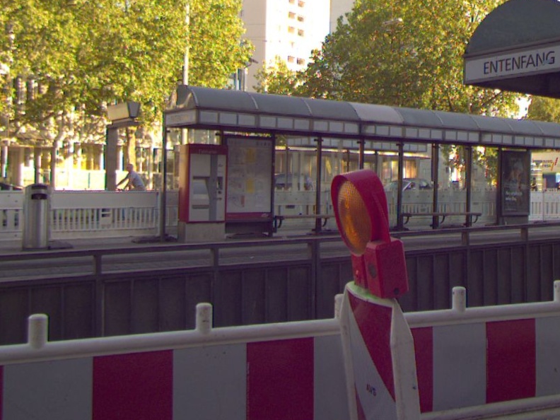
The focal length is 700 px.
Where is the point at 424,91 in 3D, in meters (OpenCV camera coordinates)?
(9.28, -7.25, 43.49)

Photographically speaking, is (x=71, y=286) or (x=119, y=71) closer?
(x=71, y=286)

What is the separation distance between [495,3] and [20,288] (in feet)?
21.7

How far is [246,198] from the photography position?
15815mm

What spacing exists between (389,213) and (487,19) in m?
11.8

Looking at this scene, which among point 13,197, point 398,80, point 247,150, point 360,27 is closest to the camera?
point 13,197

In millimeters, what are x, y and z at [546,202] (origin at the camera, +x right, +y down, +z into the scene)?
(8751, -231, 22229)

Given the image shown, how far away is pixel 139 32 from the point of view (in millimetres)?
35283

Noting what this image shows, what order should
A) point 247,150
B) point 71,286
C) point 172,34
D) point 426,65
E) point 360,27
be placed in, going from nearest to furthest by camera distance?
point 71,286, point 247,150, point 172,34, point 426,65, point 360,27

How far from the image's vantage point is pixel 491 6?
6.96 metres

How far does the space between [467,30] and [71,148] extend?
47521mm

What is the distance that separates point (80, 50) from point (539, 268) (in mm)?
35125

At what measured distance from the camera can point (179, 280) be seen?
979 centimetres

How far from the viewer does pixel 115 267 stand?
11.4 metres

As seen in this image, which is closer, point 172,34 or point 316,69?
point 172,34

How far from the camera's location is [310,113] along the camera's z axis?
1476 cm

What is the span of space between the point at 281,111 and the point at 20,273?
6.07 meters

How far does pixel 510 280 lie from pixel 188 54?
34975 millimetres

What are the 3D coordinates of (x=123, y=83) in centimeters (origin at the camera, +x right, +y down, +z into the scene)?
(-833, -652, 3787)

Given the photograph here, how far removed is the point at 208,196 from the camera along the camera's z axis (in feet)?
48.3

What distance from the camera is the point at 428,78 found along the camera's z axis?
1639 inches

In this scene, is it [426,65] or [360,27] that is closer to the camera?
[426,65]

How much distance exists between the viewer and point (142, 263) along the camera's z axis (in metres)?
11.9
